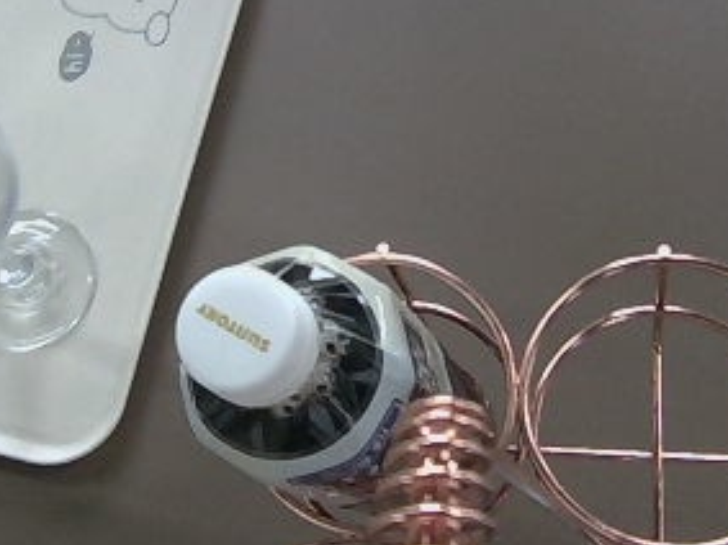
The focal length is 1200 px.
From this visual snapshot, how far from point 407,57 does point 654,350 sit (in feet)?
0.614

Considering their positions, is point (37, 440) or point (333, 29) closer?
point (37, 440)

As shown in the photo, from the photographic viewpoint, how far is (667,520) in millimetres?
540

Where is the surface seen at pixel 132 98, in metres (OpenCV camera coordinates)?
(-0.117, -0.088, 0.599)

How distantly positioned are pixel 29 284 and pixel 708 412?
1.061ft

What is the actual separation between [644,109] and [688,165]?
0.035 metres

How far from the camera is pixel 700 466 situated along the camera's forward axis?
0.546 metres

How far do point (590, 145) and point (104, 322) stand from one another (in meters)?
0.250

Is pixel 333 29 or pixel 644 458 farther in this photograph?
pixel 333 29

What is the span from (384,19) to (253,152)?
0.097m

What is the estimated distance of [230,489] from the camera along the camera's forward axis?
0.551m

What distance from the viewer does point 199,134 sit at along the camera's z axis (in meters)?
0.590

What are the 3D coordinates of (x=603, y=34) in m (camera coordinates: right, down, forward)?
(0.119, -0.119, 0.599)

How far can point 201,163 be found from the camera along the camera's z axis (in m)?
0.590

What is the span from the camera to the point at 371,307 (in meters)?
0.345

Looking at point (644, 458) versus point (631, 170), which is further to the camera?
point (631, 170)

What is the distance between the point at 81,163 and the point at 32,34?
0.253 ft

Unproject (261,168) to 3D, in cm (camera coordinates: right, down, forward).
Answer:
(-5.1, -5.2, 58.8)

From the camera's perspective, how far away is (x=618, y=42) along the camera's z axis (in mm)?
598

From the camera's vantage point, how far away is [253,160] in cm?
59.0

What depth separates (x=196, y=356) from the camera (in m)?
0.334
